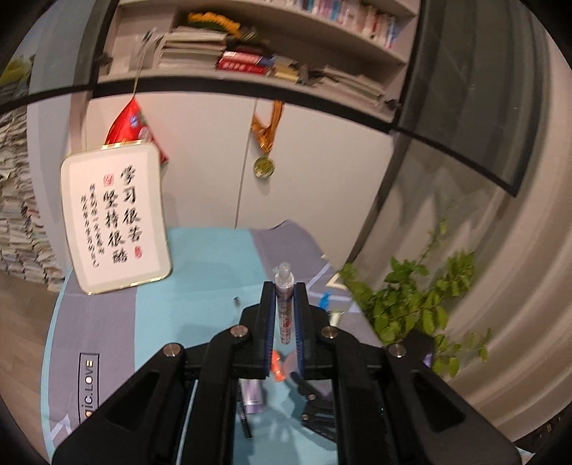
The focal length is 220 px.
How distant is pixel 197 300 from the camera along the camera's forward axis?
1.091ft

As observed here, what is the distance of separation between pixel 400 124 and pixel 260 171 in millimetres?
549

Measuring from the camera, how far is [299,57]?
0.667 m

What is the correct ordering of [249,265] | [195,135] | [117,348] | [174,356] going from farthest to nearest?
[195,135] > [249,265] > [117,348] > [174,356]

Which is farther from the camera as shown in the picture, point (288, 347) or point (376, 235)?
point (376, 235)

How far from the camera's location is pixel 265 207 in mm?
727

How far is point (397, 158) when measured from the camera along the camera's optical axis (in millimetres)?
765

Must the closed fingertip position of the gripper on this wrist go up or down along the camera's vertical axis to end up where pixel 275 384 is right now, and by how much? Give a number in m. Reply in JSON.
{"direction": "down", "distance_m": 0.172}

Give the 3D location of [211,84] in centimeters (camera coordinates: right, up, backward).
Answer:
(-20.5, 40.4, -47.1)

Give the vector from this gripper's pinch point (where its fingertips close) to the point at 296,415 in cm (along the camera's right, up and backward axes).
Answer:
(1.3, -20.3, -8.2)

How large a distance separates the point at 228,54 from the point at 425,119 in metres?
0.701

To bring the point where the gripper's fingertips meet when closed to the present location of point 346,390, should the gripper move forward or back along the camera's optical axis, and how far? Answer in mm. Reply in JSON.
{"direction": "back", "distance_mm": 81}

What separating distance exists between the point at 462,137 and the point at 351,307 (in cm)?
63.2

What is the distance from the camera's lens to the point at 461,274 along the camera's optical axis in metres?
0.522

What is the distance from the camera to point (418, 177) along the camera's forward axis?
0.734 metres

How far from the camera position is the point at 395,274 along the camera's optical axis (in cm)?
59.2

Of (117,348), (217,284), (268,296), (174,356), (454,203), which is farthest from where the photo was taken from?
(454,203)

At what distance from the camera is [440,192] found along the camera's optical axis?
2.033ft

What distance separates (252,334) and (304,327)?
21mm

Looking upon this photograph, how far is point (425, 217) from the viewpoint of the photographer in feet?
2.236

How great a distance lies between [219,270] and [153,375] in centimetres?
36.3

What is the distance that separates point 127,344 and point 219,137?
53.7 cm

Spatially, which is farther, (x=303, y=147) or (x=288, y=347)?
(x=303, y=147)

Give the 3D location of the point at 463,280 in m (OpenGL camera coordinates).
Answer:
(0.548, -0.146, -0.506)

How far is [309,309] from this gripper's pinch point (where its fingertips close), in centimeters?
3.7

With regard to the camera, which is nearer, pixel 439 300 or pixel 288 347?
pixel 288 347

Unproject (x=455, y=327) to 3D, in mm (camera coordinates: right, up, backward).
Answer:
(581, -324, -539)
